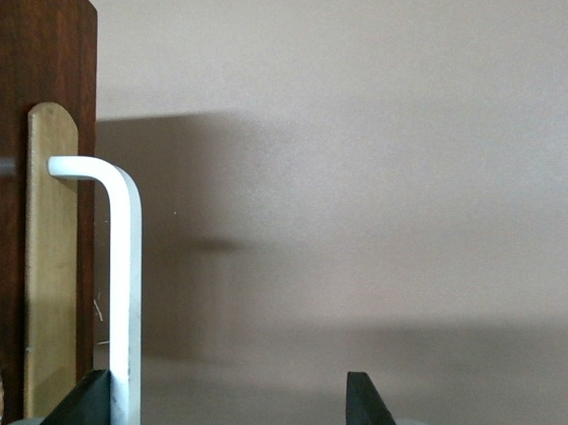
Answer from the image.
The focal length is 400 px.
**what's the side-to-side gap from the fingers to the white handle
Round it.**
6 cm left

